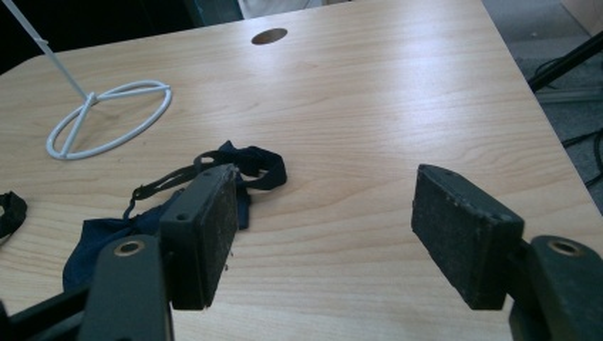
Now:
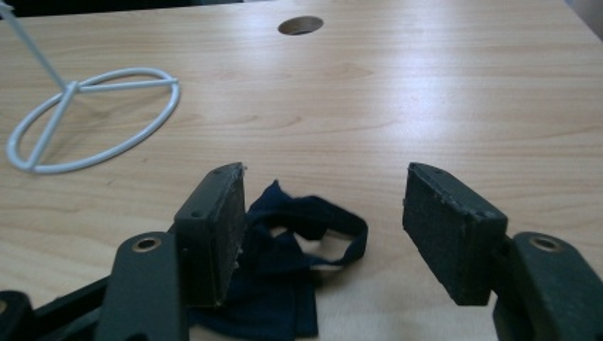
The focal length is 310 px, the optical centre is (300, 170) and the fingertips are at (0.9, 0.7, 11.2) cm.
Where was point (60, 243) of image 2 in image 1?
[86, 199]
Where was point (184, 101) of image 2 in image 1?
[174, 101]
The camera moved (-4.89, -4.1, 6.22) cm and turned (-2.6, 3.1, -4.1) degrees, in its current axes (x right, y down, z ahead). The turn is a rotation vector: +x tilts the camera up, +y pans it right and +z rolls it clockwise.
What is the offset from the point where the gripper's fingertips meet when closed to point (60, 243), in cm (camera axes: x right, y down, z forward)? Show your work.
In image 1: (86, 199)
Lens distortion: small
Without the rotation = (86, 199) rotated by (2.6, -3.1, 4.1) degrees = (60, 169)
Parallax in y = 169 - 243 = -74 px
Pixels from centre = 169 - 170 = -1 px
Depth = (focal length · move down - pixels from centre · move ahead) / parallax = (310 · (-4.1) - (-1) · 6.22) / (-74) = (-1271 - (-6.22)) / (-74) = -1264.78 / (-74) = 17.1 cm
Right of the camera ≈ -13.4 cm
Down from the camera ≈ 4.1 cm
From the fingertips = (right, down, depth) - fingertips = (-13.4, 4.1, 17.1) - (0.9, 0.7, 11.2) = (-14.3, 3.4, 5.9) cm
If I closed now, would that point be between the fingertips? no
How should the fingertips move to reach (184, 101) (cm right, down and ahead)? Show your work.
In image 1: (174, 101)
Lens distortion: small
Without the rotation = (174, 101) rotated by (2.6, -3.1, 4.1) degrees = (158, 74)
Parallax in y = 74 - 101 = -27 px
Pixels from centre = 74 - 170 = -96 px
Depth = (focal length · move down - pixels from centre · move ahead) / parallax = (310 · (-4.1) - (-96) · 6.22) / (-27) = (-1271 - (-597.12)) / (-27) = -673.88 / (-27) = 25.0 cm
Right of the camera = (x - centre x) · depth / focal length = (184 - 300) · 25.0 / 310 = -9.4 cm
Down from the camera = (y - centre y) · depth / focal length = (101 - 170) · 25.0 / 310 = -5.6 cm
From the fingertips = (right, down, depth) - fingertips = (-9.4, -5.6, 25.0) - (0.9, 0.7, 11.2) = (-10.3, -6.3, 13.8) cm
If I closed now, would that point be between the fingertips? no
